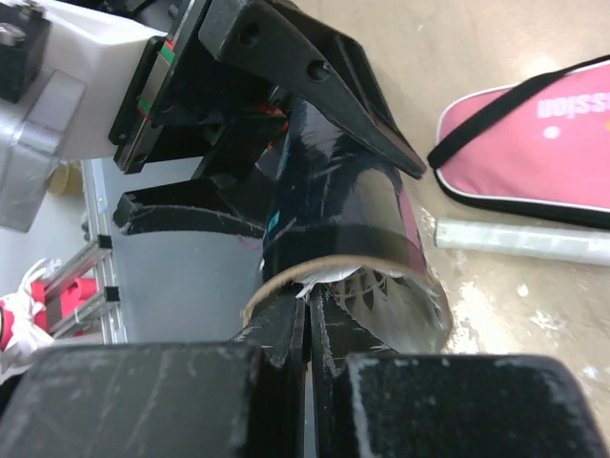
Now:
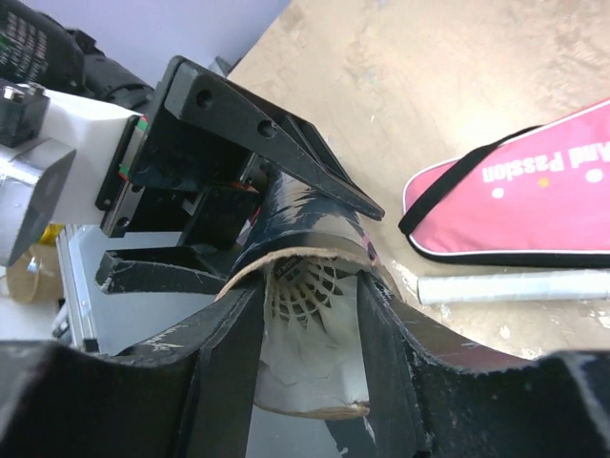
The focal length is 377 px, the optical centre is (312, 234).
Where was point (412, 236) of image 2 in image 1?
[440, 171]
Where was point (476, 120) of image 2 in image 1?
[545, 40]
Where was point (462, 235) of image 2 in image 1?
[498, 177]
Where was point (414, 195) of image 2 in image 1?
[451, 124]
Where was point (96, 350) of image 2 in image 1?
[110, 247]
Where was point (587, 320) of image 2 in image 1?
out of view
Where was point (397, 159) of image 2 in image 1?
[440, 81]
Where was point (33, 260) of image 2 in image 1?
hidden
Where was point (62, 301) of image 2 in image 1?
hidden
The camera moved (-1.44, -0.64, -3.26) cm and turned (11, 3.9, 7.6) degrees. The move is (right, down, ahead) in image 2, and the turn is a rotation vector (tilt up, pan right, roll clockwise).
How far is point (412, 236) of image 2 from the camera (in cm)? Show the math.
Match in image 1: (440, 171)
Lens distortion: small
Without the rotation = (440, 171) rotated by (-11, -3.9, -7.6) degrees = (406, 230)
Shift in x = 406 - 412 = -6 px, too small to triangulate
Depth ≈ 40.2 cm
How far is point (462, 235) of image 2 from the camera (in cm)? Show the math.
Match in image 1: (498, 177)
Lens distortion: small
Without the rotation = (498, 177) rotated by (-11, -3.9, -7.6) degrees = (460, 229)
Shift in y = 229 - 235 = -6 px, too small to triangulate
Depth ≈ 37.2 cm
